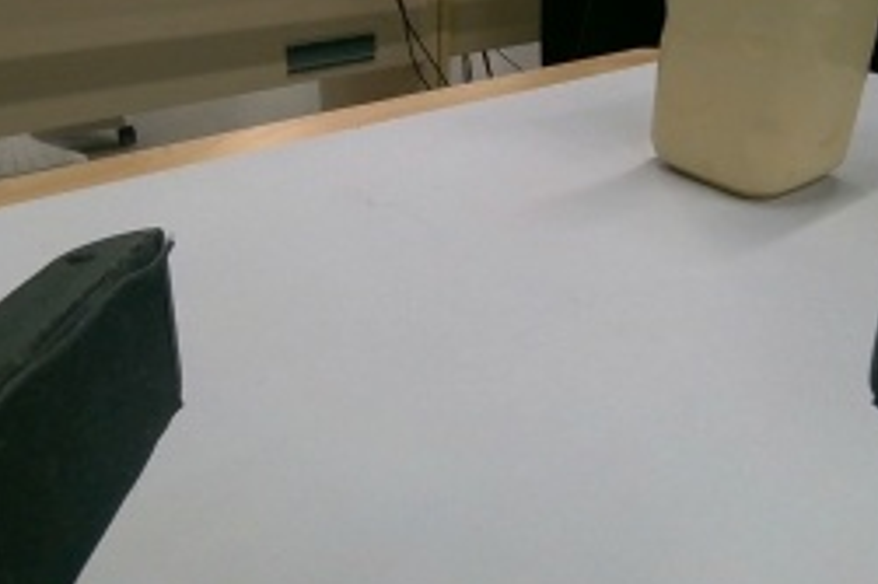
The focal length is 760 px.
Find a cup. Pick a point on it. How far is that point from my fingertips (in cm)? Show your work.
Where the fingertips would meet: pixel (506, 263), depth ~ 11.4 cm
Cup: pixel (771, 12), depth ~ 33.4 cm
Ahead = object depth - fingertip depth = 33.4 - 11.4 = 22.0 cm
Right of the fingertips ~ 13.6 cm
Down from the fingertips ~ -9.7 cm
Distance = sqrt(ahead**2 + right**2 + down**2) = sqrt(22.0**2 + 13.6**2 + (-9.7)**2) = 27.6 cm
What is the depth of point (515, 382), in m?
0.249
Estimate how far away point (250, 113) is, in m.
2.014
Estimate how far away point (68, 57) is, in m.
1.323
